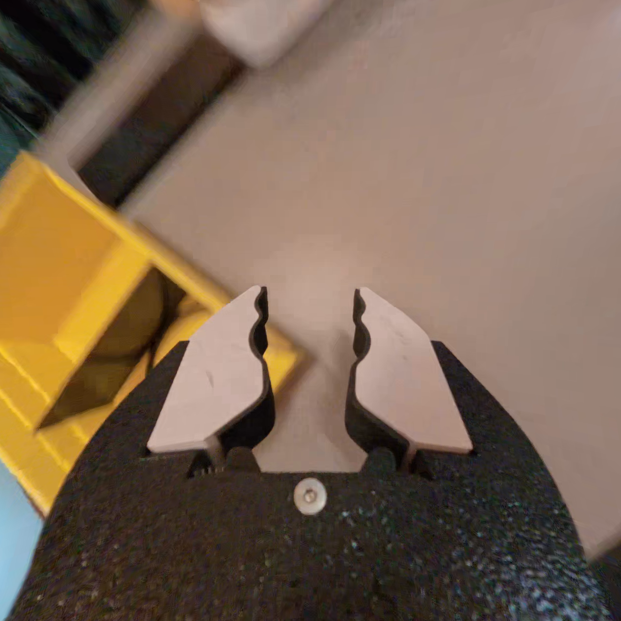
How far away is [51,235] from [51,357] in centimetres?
14.6

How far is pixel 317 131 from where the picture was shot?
11.75 inches

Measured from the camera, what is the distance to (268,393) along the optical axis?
0.242ft

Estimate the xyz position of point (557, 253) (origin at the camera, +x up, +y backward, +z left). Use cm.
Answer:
(5.1, -23.9, -22.2)

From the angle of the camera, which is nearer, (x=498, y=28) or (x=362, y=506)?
(x=362, y=506)

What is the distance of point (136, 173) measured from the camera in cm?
34.2

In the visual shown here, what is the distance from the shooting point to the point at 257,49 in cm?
31.9

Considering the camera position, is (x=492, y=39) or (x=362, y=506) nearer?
(x=362, y=506)

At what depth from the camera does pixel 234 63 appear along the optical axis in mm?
329

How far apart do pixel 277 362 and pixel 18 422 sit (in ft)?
0.794

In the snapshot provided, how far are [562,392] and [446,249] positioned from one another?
0.525ft

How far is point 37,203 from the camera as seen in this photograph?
25.9 cm

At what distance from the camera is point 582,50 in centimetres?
24.9

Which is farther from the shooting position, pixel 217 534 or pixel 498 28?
pixel 498 28

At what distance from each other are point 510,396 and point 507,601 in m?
0.255

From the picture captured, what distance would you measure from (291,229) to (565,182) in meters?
0.260

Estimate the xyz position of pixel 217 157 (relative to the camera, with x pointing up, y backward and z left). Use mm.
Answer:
(182, -322, 110)

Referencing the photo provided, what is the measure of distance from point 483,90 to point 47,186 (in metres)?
0.432

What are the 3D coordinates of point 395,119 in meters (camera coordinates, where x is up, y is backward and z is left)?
(0.199, -0.281, -0.090)

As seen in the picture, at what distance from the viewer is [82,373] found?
248mm

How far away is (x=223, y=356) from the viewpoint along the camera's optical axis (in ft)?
0.278
